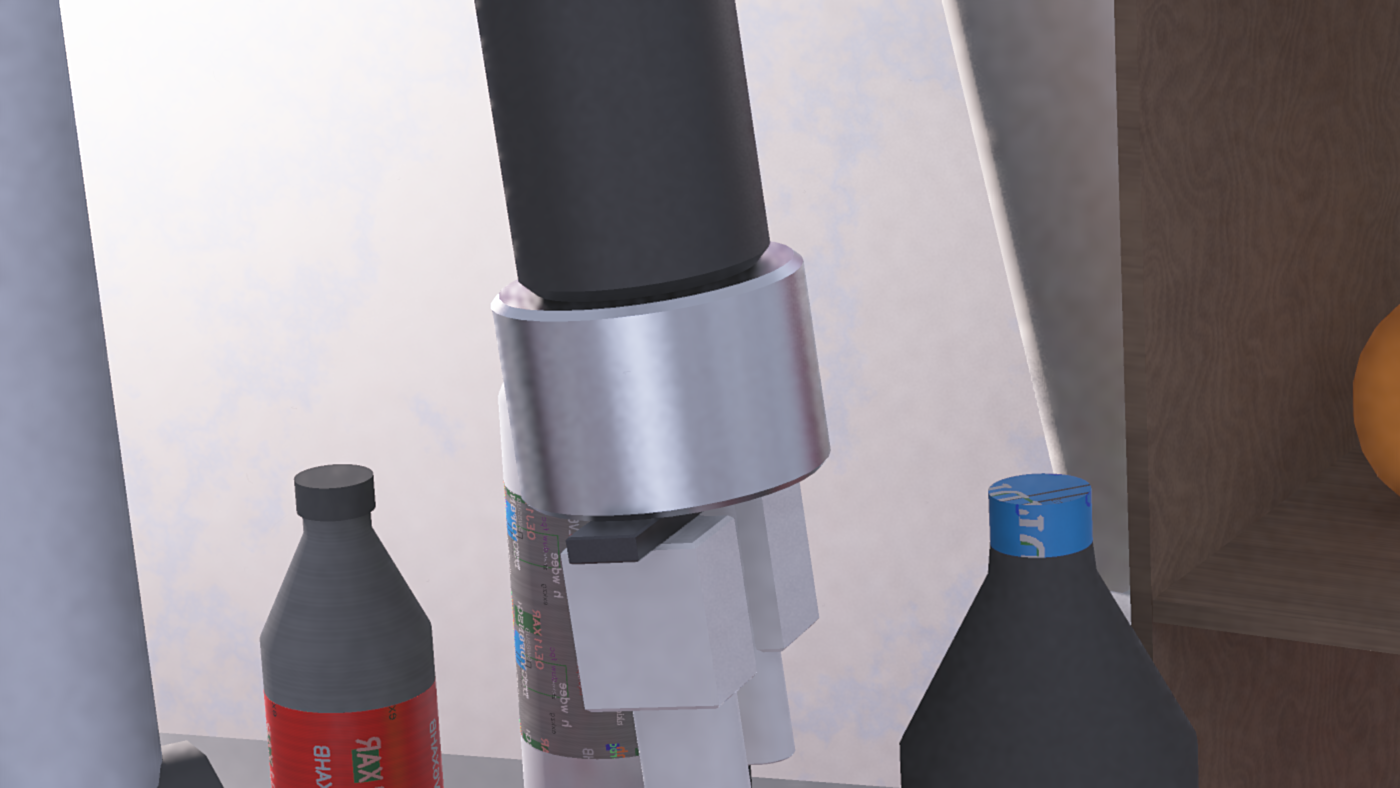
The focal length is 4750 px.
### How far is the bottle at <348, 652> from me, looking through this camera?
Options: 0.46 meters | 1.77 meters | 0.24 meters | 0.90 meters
1.77 meters

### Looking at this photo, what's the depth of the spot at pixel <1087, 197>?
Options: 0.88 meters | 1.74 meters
1.74 meters

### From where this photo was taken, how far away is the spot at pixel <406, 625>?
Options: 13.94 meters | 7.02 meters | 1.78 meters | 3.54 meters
1.78 meters

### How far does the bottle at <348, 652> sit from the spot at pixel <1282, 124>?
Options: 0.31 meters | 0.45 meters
0.45 meters

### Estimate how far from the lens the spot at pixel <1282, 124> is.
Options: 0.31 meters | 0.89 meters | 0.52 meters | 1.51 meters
1.51 meters

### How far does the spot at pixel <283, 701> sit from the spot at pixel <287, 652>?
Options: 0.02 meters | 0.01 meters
0.02 meters

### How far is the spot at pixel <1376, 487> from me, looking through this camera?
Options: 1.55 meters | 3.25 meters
1.55 meters

